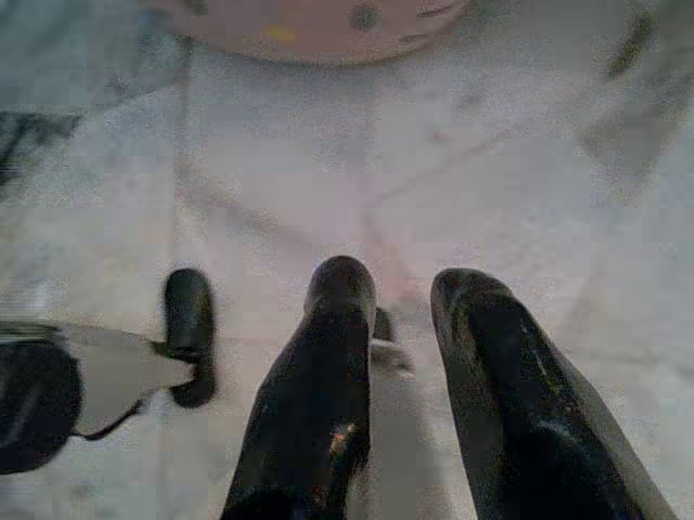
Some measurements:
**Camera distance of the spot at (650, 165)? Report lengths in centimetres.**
59.1 centimetres

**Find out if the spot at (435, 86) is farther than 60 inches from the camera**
no

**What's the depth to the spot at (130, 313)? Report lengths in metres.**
0.626 metres

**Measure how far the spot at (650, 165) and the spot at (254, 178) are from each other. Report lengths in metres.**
0.539 metres

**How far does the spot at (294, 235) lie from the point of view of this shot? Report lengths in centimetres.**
61.3 centimetres

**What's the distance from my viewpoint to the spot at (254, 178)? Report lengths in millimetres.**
613 millimetres

